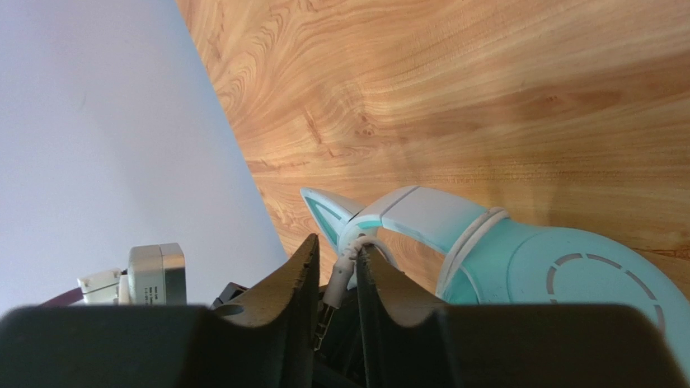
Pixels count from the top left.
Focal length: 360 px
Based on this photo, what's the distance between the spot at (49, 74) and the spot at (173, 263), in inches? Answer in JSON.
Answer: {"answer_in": 22.4}
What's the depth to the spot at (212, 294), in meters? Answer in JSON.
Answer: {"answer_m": 0.666}
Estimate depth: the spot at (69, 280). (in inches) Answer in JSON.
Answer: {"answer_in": 22.2}
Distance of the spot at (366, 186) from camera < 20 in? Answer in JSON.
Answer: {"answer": true}
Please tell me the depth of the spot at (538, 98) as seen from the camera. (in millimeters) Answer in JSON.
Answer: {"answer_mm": 153}
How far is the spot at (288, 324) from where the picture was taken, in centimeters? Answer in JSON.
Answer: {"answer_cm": 6.7}
